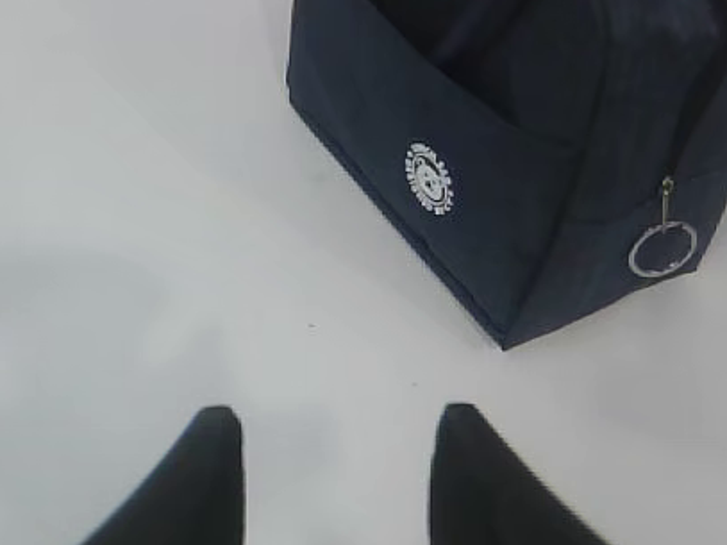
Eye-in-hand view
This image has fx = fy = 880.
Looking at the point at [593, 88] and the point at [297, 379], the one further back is the point at [297, 379].
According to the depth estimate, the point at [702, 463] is 37.8 cm from the camera.
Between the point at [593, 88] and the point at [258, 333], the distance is 19.0 cm.
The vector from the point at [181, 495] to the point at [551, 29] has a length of 24.8 cm.
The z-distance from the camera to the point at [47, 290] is 41.6 cm.
